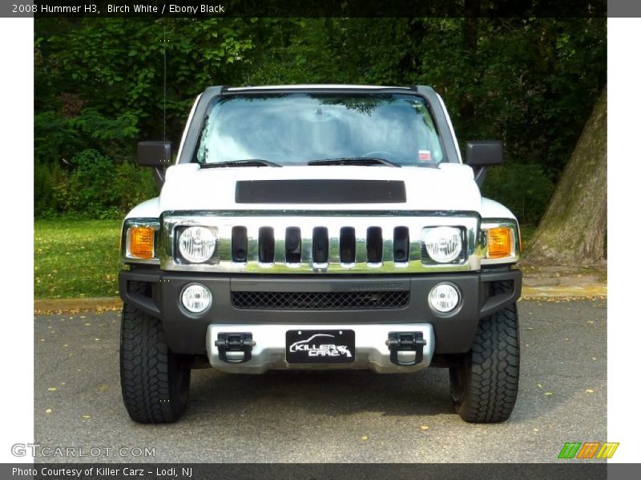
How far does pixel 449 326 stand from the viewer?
4742 mm

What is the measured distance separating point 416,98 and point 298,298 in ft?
6.58

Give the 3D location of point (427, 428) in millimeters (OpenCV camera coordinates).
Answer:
(596, 1051, 5238)

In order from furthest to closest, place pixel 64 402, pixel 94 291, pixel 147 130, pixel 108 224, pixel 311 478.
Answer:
pixel 147 130
pixel 108 224
pixel 94 291
pixel 64 402
pixel 311 478

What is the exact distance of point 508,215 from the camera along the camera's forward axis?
4965 mm

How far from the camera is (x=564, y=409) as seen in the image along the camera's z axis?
5.64 metres

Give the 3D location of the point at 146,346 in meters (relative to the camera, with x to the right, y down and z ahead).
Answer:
(-0.94, 0.57, 5.07)

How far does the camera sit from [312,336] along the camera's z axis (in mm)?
4688

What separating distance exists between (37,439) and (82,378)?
4.85ft

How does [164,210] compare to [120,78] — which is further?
[120,78]

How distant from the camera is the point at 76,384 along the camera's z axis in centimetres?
633

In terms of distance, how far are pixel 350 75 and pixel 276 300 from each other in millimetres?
13921

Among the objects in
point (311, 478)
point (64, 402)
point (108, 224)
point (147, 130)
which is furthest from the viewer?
point (147, 130)

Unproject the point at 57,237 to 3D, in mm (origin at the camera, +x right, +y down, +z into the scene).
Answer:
(-4747, -51, 16969)

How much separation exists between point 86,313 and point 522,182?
1134 centimetres

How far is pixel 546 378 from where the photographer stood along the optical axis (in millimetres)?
6457

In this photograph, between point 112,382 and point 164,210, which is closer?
point 164,210

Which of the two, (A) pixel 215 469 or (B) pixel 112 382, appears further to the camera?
(B) pixel 112 382

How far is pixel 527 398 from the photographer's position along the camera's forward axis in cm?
589

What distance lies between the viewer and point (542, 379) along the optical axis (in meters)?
6.41

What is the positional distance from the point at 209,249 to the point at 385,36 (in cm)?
1201

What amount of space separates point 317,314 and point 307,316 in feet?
0.17

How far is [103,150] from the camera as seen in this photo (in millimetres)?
24984
